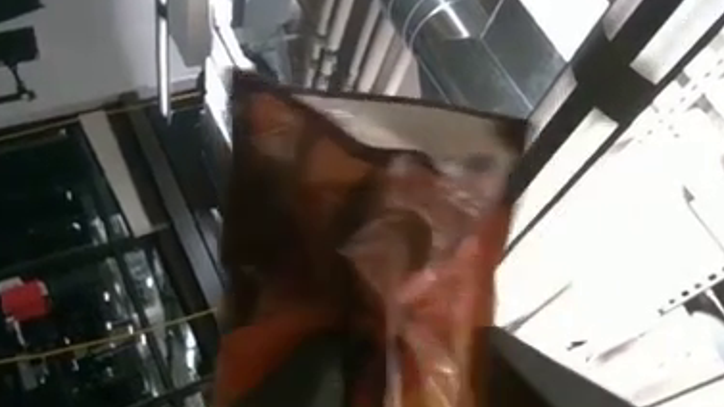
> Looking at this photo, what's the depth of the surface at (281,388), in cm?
About 7.7 cm from the camera.
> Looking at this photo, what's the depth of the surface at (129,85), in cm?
About 543.9 cm from the camera.
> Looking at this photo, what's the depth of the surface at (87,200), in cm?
About 531.1 cm from the camera.
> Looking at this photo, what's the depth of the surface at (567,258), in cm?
About 252.5 cm from the camera.
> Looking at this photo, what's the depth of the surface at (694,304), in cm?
About 165.7 cm from the camera.
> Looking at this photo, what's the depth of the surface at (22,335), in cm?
About 436.7 cm from the camera.
